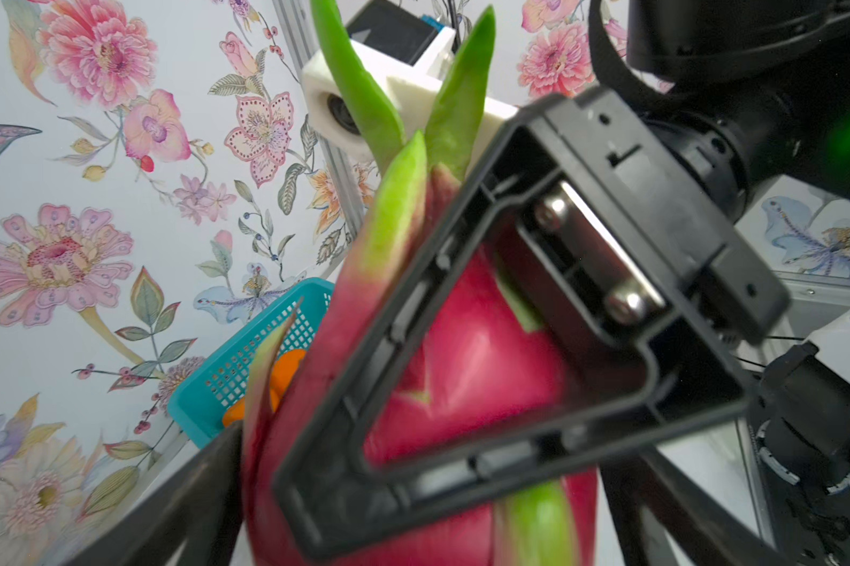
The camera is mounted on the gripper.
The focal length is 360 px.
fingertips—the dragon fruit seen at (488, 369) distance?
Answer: That's about 4 cm.
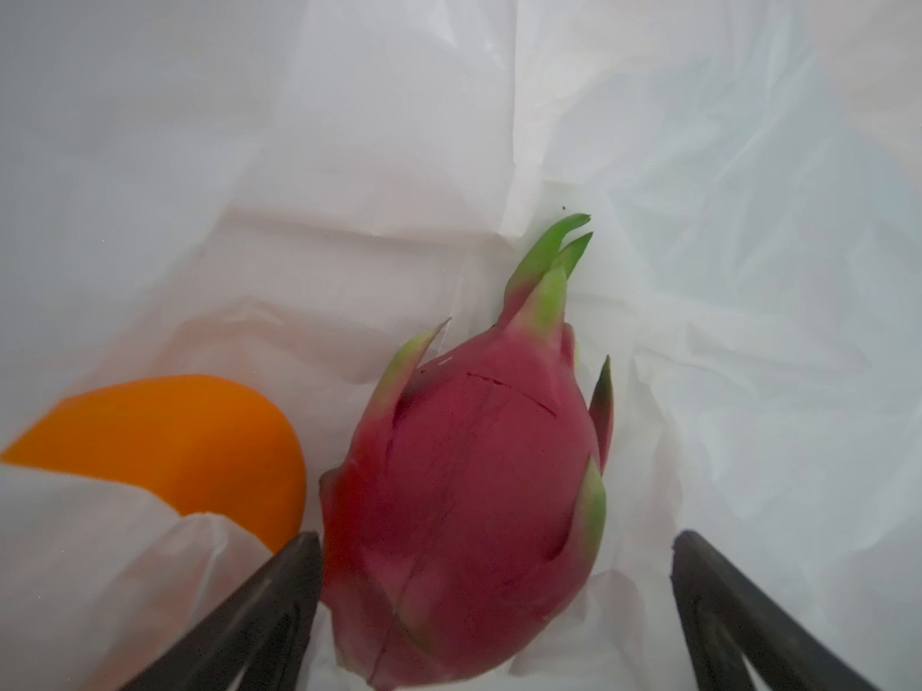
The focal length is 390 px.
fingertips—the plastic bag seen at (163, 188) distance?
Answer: That's about 16 cm.
